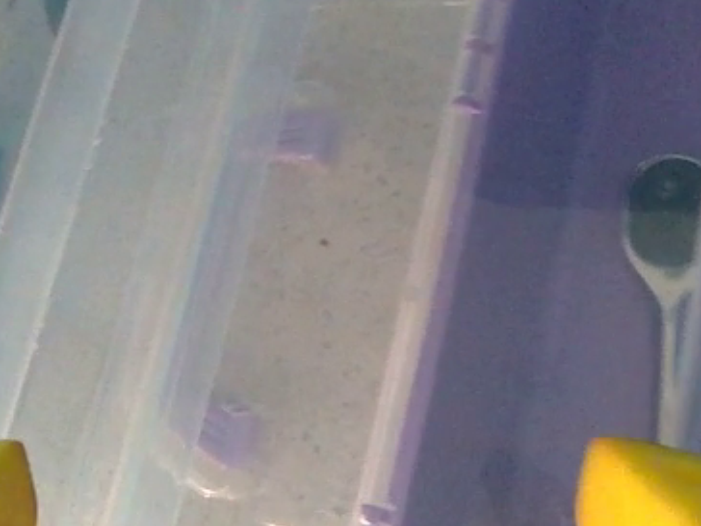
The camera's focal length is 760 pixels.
From where the picture was taken, the small ratchet near (667, 230) is about 224 mm away.
Taking depth into account, pixel (615, 278) and the small ratchet near (667, 230) are 20 mm apart.
A string stretched from pixel (266, 263) to pixel (230, 480) would measure 80 mm.
Out of pixel (644, 14) and pixel (253, 380), the one further from the camera is pixel (253, 380).
Of pixel (615, 278) and pixel (351, 145), the more distant from the viewpoint is pixel (351, 145).
Along the camera's viewing axis, pixel (230, 480) is 276 mm out.
Pixel (266, 263) has a depth from the camera of 289 mm.
From the viewpoint of this photo, pixel (351, 478) is 257 mm away.
